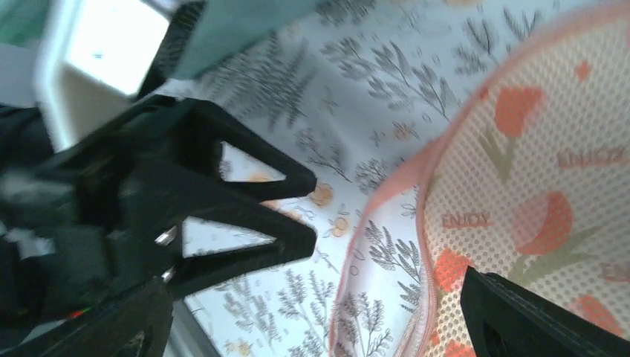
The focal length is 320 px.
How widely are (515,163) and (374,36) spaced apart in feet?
0.428

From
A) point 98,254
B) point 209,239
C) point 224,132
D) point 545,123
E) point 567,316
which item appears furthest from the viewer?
point 209,239

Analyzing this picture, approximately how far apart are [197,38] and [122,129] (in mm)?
211

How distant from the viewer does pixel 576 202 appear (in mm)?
138

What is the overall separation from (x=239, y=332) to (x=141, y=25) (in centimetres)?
22.7

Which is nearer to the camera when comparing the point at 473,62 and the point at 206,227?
the point at 473,62

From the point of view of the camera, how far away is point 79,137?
123 millimetres

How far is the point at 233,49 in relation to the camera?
0.938ft

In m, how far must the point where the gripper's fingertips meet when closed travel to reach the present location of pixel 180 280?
0.077

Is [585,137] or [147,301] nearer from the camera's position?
[147,301]

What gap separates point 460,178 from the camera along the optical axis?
0.155 m

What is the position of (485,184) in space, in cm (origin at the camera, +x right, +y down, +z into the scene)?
(8.0, 0.1, 15.1)

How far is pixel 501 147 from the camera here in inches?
5.85

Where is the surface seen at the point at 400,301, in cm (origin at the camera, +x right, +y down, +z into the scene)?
(5.2, 7.4, 19.6)

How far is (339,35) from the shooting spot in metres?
0.235

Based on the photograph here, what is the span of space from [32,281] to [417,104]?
1.096 feet

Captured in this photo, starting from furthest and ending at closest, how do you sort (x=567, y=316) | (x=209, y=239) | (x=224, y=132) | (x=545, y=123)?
(x=209, y=239) > (x=224, y=132) > (x=545, y=123) > (x=567, y=316)

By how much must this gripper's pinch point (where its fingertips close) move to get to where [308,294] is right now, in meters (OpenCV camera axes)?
(-0.007, 0.047, 0.132)

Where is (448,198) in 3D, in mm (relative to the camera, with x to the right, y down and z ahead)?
(65, 9, 158)

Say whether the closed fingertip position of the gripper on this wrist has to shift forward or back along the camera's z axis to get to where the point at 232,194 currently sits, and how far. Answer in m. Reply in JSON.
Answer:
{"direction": "forward", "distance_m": 0.035}

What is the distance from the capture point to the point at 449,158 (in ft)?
0.517

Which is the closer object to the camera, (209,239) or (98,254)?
(98,254)

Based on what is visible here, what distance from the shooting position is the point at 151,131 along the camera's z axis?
142 millimetres

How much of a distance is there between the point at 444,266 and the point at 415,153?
7.4 cm

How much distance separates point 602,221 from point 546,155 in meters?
0.035

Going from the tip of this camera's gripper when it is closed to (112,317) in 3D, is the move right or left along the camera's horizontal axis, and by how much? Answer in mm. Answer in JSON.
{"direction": "left", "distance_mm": 48}

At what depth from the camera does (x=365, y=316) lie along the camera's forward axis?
207 millimetres
